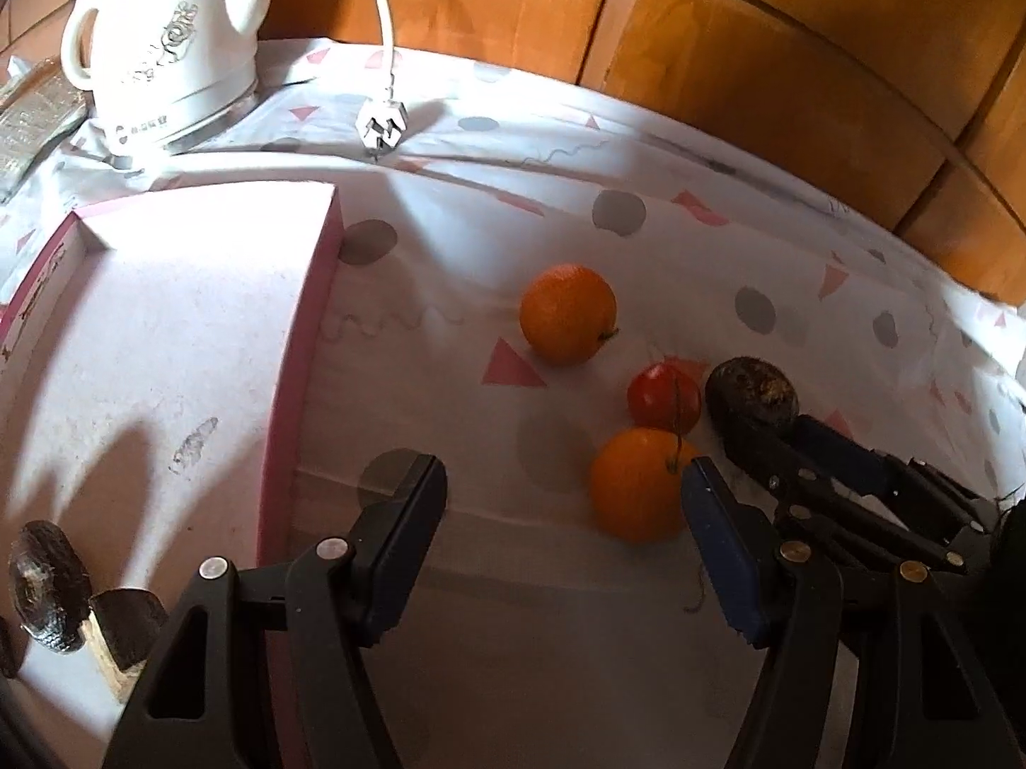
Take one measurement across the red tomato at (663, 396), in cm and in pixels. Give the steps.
Real size ≈ 3.0 cm
Opposite edges: (627, 389), (700, 404)
Size in the image = √((700 − 627)² + (404 − 389)²) = 75 px
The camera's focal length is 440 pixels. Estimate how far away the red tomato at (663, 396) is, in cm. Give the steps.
Distance from the camera = focal length × real size / size in the image = 440 × 3.0 / 75 = 17.6 cm
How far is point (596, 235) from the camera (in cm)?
23.3
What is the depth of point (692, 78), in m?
0.311
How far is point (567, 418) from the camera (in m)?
0.164
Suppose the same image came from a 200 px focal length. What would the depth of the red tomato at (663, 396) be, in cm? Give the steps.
Distance from the camera = focal length × real size / size in the image = 200 × 3.0 / 75 = 8.0 cm
